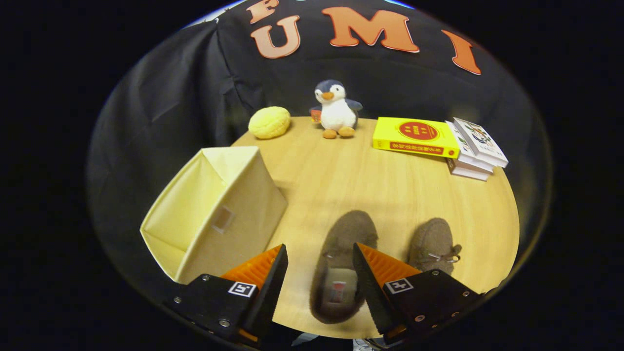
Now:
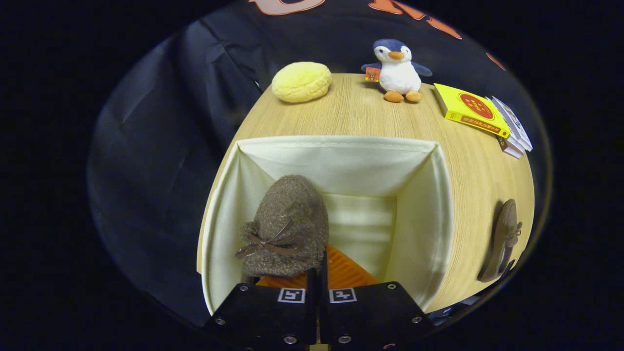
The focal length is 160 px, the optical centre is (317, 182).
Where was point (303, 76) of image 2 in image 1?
[265, 118]
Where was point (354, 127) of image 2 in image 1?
[286, 156]
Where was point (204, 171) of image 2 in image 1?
hidden
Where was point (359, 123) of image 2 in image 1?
[291, 154]
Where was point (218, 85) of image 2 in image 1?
[225, 115]
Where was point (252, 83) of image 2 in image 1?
hidden
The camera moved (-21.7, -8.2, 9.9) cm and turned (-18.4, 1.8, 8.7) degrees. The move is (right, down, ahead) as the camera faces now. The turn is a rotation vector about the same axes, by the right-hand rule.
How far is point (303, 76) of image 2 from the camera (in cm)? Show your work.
In image 1: (265, 118)
Lens distortion: too large to triangulate
Estimated depth ≈ 30.8 cm
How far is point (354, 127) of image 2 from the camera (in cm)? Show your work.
In image 1: (286, 156)
Lens distortion: too large to triangulate
Estimated depth ≈ 33.2 cm
